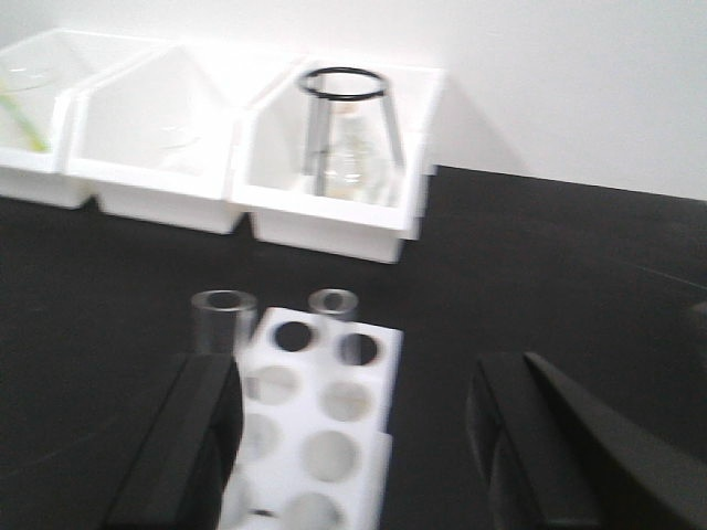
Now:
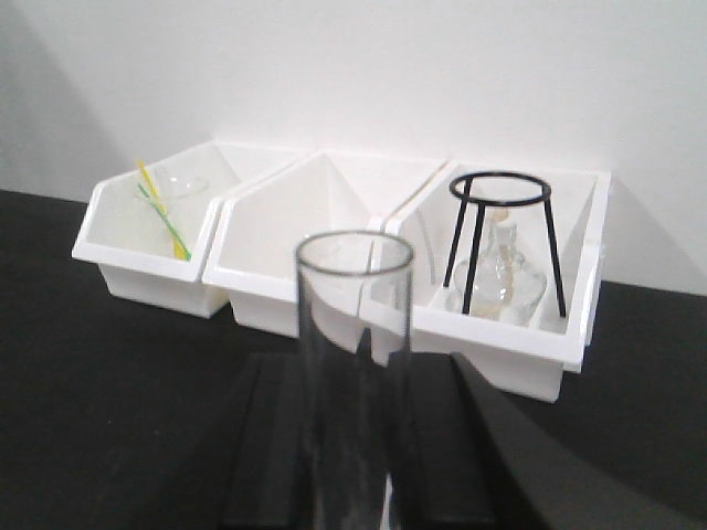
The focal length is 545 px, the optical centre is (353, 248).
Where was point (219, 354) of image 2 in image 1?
[89, 243]
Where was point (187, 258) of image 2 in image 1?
[43, 151]
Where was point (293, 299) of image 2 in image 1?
[160, 188]
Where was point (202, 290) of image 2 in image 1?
[65, 182]
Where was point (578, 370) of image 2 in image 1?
[413, 237]
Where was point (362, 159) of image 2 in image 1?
[222, 51]
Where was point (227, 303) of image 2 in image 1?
[92, 193]
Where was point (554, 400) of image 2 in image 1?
[393, 261]
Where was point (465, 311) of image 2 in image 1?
[320, 194]
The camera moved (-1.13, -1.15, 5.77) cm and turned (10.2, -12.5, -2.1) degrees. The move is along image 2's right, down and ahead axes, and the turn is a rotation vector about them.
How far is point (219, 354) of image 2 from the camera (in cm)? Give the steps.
Match in image 1: (89, 243)
Lens distortion: small
Corrected for the turn = (89, 243) rotated by (-10.2, 12.5, 2.1) degrees = (220, 331)
Parallax in y = 331 - 354 = -23 px
Pixels from centre = 331 - 248 = 83 px
Depth = (focal length · move down - pixels from centre · move ahead) / parallax = (545 · (-1.15) - 83 · 5.77) / (-23) = (-626.75 - 478.91) / (-23) = -1105.66 / (-23) = 48.1 cm
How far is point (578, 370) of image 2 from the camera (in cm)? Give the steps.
Match in image 1: (413, 237)
Lens distortion: small
Corrected for the turn = (413, 237) rotated by (-10.2, 12.5, 2.1) degrees = (539, 342)
Parallax in x = 539 - 578 = -39 px
Pixels from centre = 539 - 353 = 186 px
Depth = (focal length · move right - pixels from centre · move ahead) / parallax = (545 · (-1.13) - 186 · 5.77) / (-39) = (-615.85 - 1073.22) / (-39) = -1689.07 / (-39) = 43.3 cm
